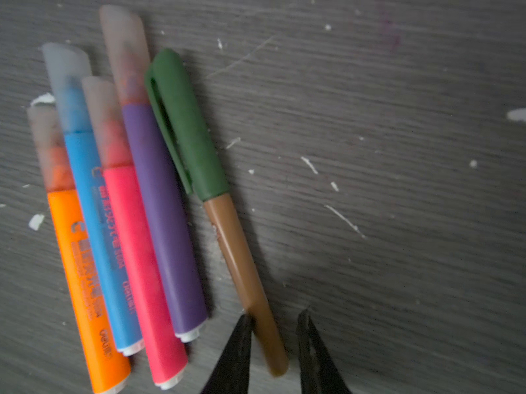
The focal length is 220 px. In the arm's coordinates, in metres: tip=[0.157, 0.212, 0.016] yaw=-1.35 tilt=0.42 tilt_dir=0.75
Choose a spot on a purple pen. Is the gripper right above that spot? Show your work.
Purple pen: at (122, 26)
Spot straight below the gripper: (279, 311)
Offset right in the picture ~ -0.064 m
Offset up in the picture ~ 0.118 m
Picture right, in the arm's axes = (cos(yaw), sin(yaw)) = (cos(-1.35), sin(-1.35)) = (0.219, -0.976)
Picture up, in the arm's axes = (-sin(yaw), cos(yaw)) = (0.976, 0.219)
Move = offset right * picture right + offset up * picture up = -0.064 * (0.219, -0.976) + 0.118 * (0.976, 0.219) = (0.101, 0.088) m
Goal = tip + move = (0.157, 0.212) + (0.101, 0.088) = (0.258, 0.300) m
Length of the move = sqrt(0.101**2 + 0.088**2) = 0.134 m
Lined up (within 0.02 m)? 0.134 >= 0.02, so no
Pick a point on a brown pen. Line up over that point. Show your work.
Brown pen: at (168, 85)
Spot straight below the gripper: (279, 311)
Offset right in the picture ~ -0.043 m
Offset up in the picture ~ 0.094 m
Picture right, in the arm's axes = (cos(yaw), sin(yaw)) = (cos(-1.35), sin(-1.35)) = (0.219, -0.976)
Picture up, in the arm's axes = (-sin(yaw), cos(yaw)) = (0.976, 0.219)
Move = offset right * picture right + offset up * picture up = -0.043 * (0.219, -0.976) + 0.094 * (0.976, 0.219) = (0.082, 0.063) m
Goal = tip + move = (0.157, 0.212) + (0.082, 0.063) = (0.239, 0.275) m
Length of the move = sqrt(0.082**2 + 0.063**2) = 0.103 m
Lined up to begin with (within 0.02 m)? 0.103 >= 0.02, so no
